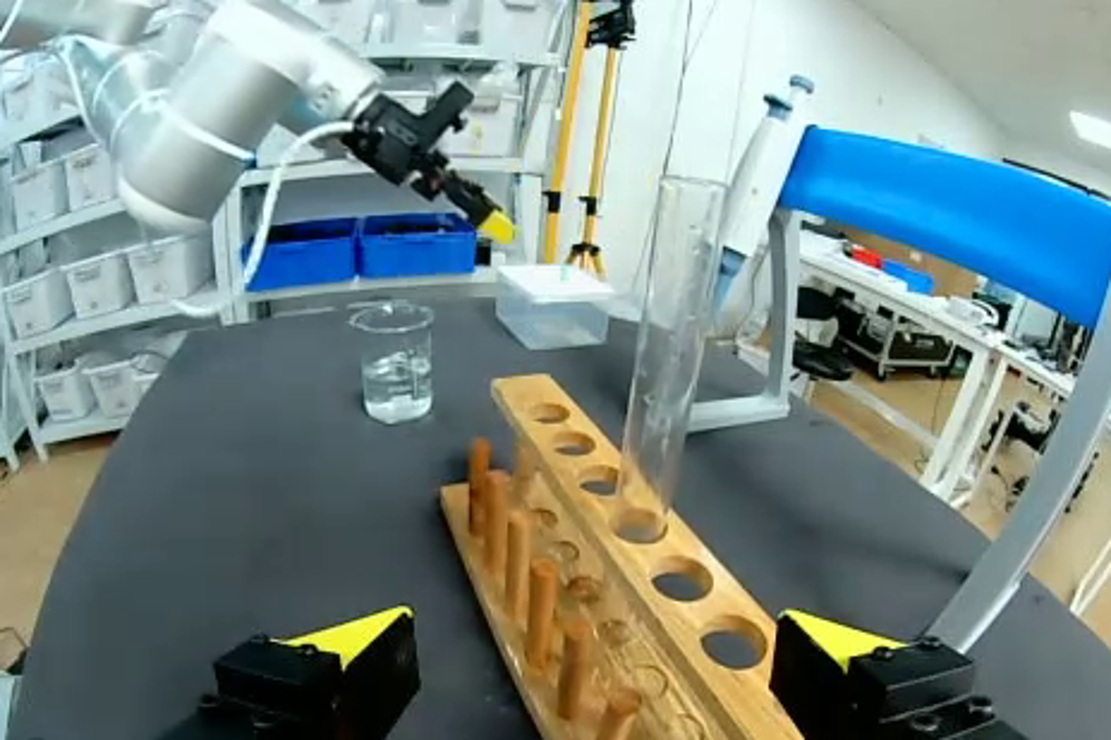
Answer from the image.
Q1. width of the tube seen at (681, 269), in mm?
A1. 19 mm

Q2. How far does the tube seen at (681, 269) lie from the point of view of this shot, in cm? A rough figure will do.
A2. 14 cm

